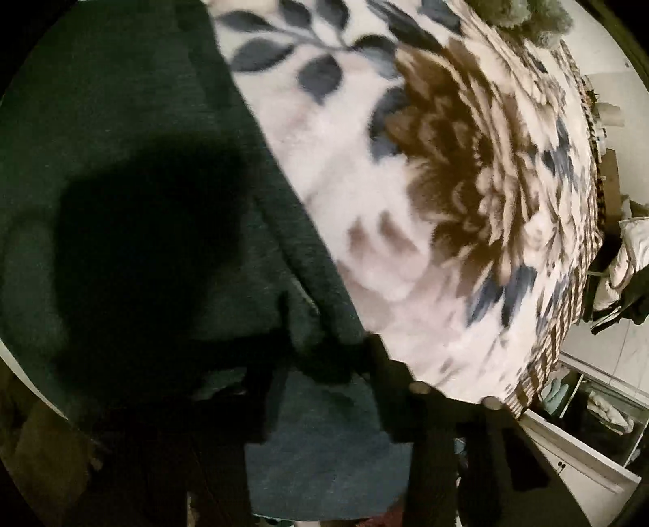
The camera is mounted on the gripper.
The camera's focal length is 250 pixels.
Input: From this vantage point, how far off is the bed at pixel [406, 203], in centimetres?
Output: 11.2 centimetres.
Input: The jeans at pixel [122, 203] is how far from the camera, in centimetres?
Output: 6.9 centimetres.
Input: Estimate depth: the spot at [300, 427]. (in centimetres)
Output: 12.1 centimetres.
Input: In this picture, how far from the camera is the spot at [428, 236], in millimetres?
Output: 120 millimetres.
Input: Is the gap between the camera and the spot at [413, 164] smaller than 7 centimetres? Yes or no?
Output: No.
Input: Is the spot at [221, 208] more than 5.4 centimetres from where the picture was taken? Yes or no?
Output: Yes.
